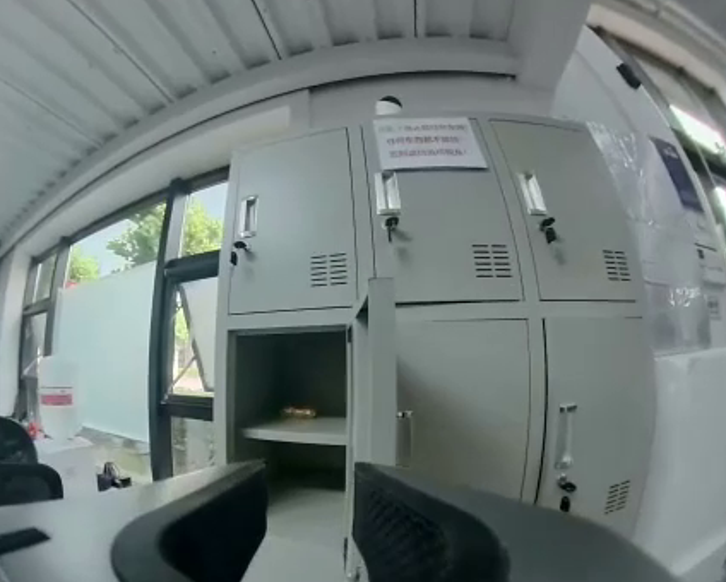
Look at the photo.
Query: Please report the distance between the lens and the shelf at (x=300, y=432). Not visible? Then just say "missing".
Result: 44.6 centimeters.
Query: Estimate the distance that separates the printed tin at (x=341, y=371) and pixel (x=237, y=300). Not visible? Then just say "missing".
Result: missing
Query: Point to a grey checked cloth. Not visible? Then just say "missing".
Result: missing
